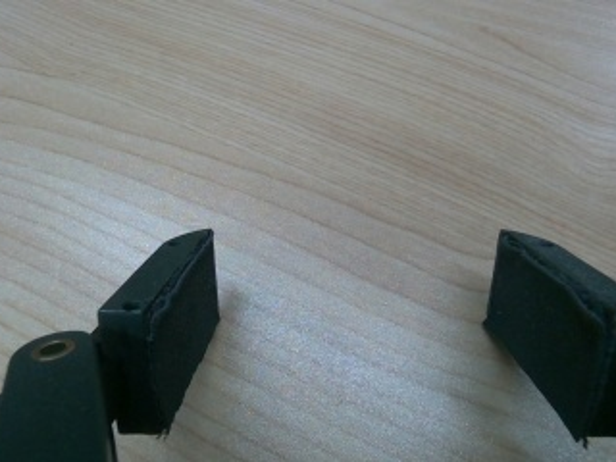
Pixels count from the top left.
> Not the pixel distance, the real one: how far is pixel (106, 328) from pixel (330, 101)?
10.7 centimetres
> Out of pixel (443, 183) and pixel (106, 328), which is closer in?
pixel (106, 328)
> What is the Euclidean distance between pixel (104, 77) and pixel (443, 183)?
12.3 centimetres
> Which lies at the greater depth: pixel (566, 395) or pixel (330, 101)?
pixel (330, 101)
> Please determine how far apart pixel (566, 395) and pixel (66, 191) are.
13.6 centimetres
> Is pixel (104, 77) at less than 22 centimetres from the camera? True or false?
true
